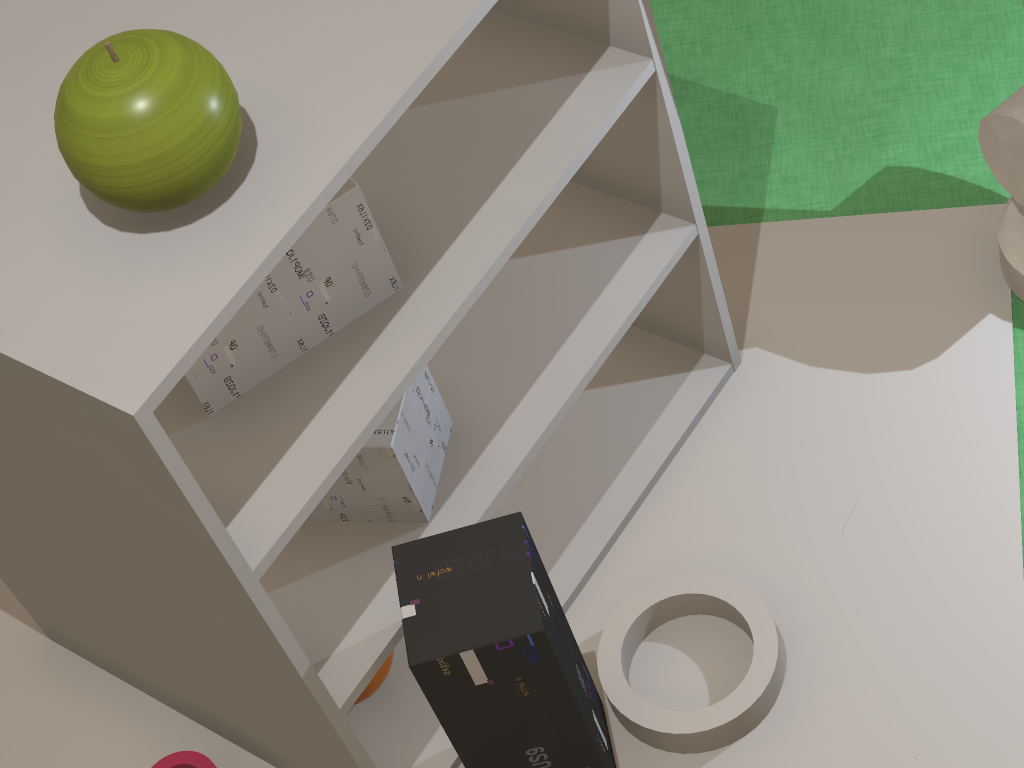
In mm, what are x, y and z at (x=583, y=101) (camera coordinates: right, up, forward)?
(38, 149, 1110)

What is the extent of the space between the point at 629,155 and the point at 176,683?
1.312 ft

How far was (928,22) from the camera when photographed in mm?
1476

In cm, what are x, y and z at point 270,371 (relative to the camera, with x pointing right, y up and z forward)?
(-11.9, 0.6, 104.4)

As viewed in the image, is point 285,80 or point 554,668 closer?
point 285,80

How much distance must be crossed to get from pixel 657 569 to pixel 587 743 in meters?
0.18

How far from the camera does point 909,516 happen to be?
1236 millimetres

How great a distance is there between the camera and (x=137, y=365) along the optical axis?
887 millimetres

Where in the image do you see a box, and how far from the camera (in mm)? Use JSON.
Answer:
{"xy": [498, 650], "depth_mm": 1015}

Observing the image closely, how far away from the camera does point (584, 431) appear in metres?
1.32

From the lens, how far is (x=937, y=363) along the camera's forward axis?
1.30 meters

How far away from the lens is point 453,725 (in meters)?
1.06

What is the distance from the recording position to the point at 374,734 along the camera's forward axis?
1.22 metres

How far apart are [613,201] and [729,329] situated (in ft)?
0.39

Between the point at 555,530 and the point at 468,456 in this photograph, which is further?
the point at 555,530

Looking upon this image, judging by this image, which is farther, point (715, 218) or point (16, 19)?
point (715, 218)

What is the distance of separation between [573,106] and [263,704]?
359mm

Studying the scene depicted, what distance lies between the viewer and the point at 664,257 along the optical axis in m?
1.21
